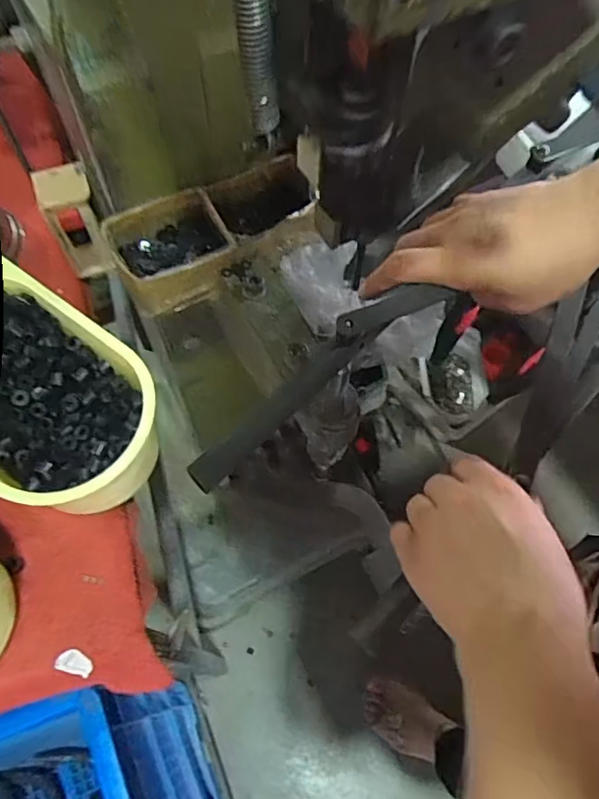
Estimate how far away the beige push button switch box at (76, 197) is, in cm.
60.1
